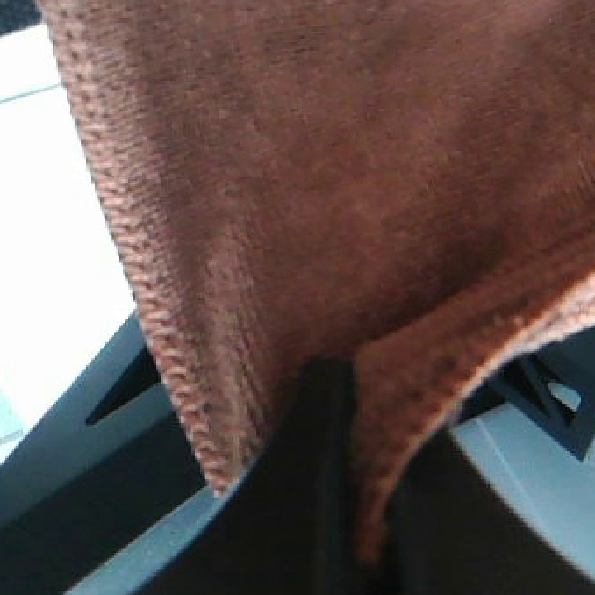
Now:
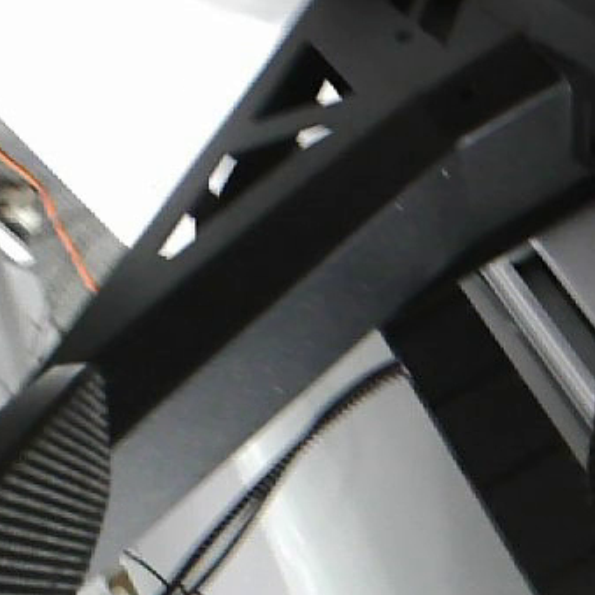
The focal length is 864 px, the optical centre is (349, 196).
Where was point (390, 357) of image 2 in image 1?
hidden
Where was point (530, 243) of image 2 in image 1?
hidden
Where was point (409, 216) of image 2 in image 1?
hidden
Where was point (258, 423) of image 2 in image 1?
out of view
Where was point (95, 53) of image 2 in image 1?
[31, 194]
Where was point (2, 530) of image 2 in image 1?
on the gripper
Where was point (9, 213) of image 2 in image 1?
out of view
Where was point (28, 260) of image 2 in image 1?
out of view
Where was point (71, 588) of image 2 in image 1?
on the gripper
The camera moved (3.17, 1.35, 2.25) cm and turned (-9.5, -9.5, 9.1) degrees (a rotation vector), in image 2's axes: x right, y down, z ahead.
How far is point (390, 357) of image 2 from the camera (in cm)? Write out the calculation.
Same point in image 1: hidden, so can't triangulate
Depth by eye ~ 35.2 cm
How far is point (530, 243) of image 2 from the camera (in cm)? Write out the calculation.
Same point in image 1: hidden, so can't triangulate
Depth by eye ~ 34.5 cm
